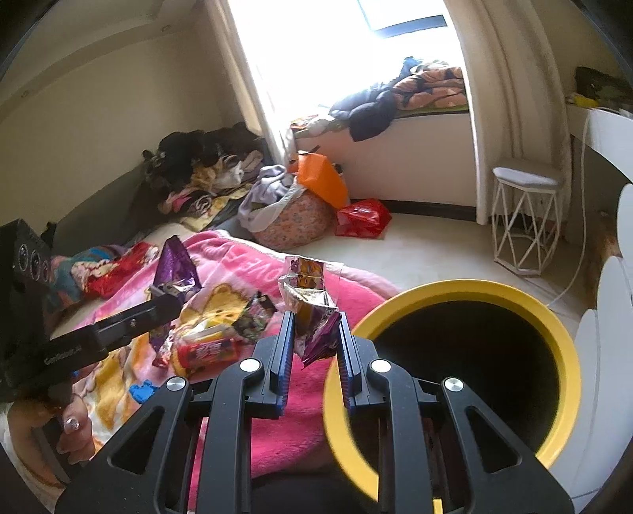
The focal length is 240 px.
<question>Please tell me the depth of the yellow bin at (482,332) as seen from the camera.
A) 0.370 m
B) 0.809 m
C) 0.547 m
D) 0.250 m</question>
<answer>D</answer>
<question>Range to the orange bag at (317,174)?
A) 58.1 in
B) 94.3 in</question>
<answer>A</answer>
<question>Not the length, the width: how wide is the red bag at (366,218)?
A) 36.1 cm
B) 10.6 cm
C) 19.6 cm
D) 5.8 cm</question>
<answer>A</answer>
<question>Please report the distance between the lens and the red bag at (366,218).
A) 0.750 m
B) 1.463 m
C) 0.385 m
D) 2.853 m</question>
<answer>B</answer>
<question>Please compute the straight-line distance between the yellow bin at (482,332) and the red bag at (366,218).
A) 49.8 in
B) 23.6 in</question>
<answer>A</answer>
